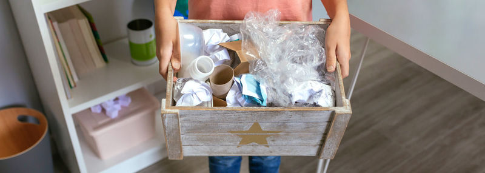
Compared with the white plastic bottle at (x=189, y=47), is the pink gift box at (x=120, y=125) closer to the camera? (yes/no)
Answer: no
If I'm looking through this camera, how far away is the book on shelf at (x=61, y=63)? Measure in m. Digits only.
Answer: 1.70
Depth reading at the crumpled plastic wrap? Measure in m. Digits only.
Answer: 1.31
Estimate the distance that separates the pink gift box at (x=120, y=125) and the spot at (x=392, y=39). Measure in m. Digits only.
Answer: 0.89
Estimate depth: the weathered wood box at (x=253, y=121). Measure in m. Digits only.
Answer: 1.18
Judge whether the spot at (x=110, y=13) lies more than 3 m away from the camera. (yes/no)
Answer: no
In terms of depth, which comes first from the camera: the spot at (x=118, y=66) or the spot at (x=426, y=143)?
Answer: spot at (x=118, y=66)
The spot at (x=392, y=39) is how far from the camera? Measure in m. Digits only.
Answer: 1.44
